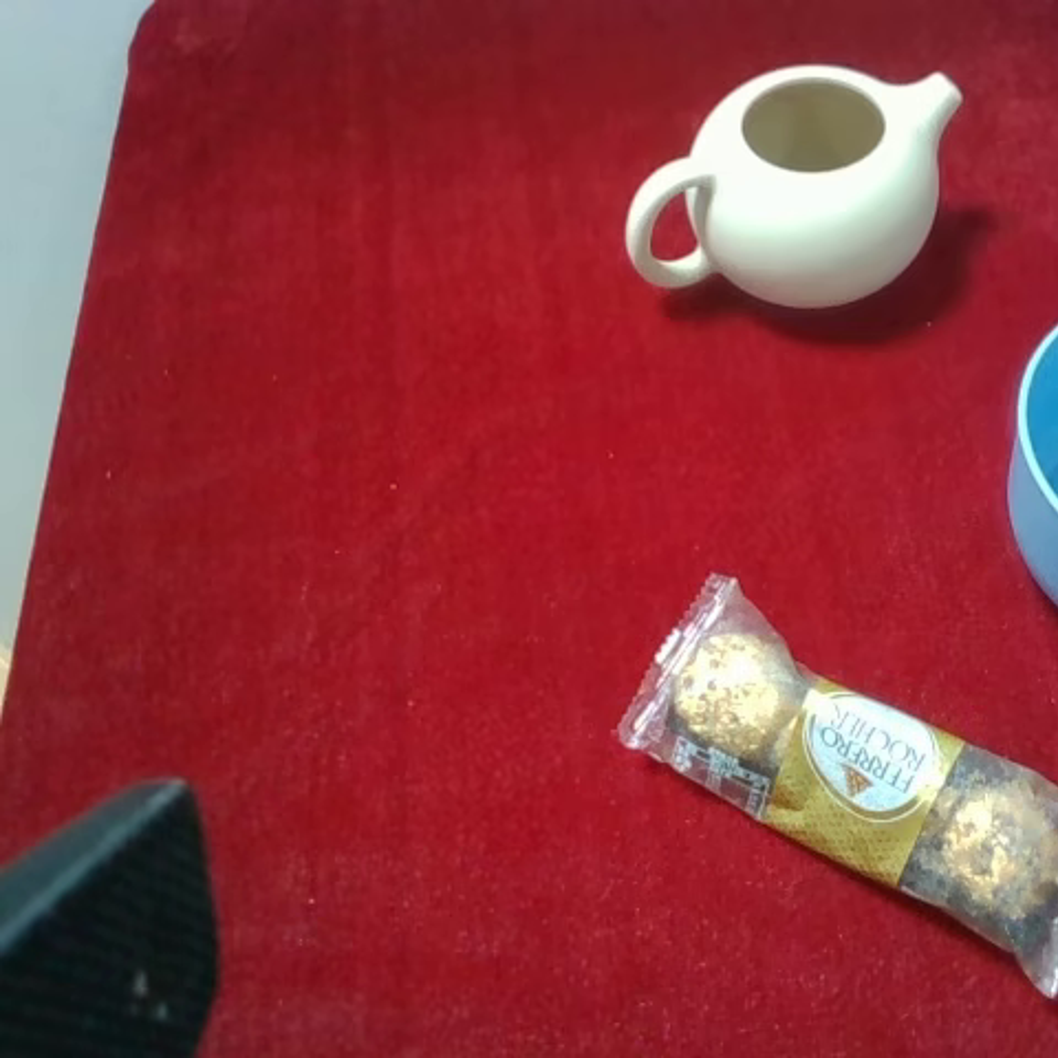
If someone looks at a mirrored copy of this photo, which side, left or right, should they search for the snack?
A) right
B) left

B)

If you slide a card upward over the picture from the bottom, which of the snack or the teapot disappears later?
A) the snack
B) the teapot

B)

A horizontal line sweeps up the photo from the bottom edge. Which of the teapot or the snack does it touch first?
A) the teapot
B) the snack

B)

